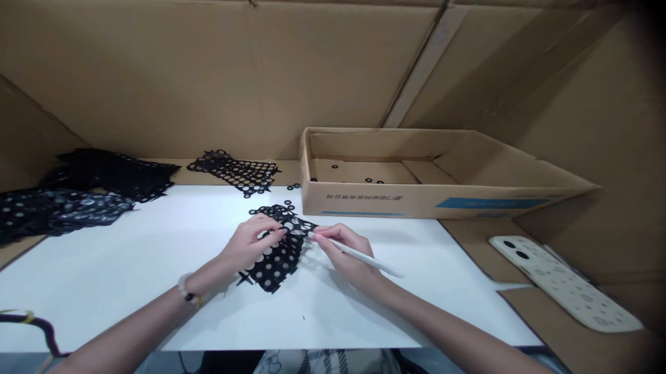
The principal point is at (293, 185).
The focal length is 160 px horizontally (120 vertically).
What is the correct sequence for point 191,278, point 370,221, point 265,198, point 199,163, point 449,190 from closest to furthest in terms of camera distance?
point 191,278
point 449,190
point 370,221
point 265,198
point 199,163

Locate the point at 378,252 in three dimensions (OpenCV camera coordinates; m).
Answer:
(0.177, 0.185, 0.339)

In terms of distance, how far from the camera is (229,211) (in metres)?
0.41

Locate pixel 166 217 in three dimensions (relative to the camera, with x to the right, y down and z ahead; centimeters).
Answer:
(-30.1, 9.8, 38.4)

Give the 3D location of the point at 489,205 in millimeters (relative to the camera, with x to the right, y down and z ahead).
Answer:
(373, 49, 310)

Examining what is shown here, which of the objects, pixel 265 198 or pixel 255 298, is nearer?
pixel 255 298

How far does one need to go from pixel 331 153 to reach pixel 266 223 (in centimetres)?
39.8

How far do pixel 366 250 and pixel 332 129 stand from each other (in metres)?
0.42

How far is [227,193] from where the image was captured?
45.8 centimetres

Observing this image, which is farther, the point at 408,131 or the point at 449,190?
the point at 408,131

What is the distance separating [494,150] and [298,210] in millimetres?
512

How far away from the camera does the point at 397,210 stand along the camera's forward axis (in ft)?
1.15

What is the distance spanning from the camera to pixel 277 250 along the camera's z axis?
321 millimetres

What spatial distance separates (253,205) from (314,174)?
222 mm

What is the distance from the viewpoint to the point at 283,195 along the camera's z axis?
0.46 metres

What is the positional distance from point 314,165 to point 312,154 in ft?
0.17

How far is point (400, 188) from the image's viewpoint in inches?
11.50

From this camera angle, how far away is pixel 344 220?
0.39 m

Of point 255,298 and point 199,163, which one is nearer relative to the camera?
point 255,298

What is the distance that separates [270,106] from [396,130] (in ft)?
1.29

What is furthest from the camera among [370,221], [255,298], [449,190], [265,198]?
[265,198]

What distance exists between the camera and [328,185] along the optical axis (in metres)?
0.29

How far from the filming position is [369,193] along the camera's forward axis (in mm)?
303
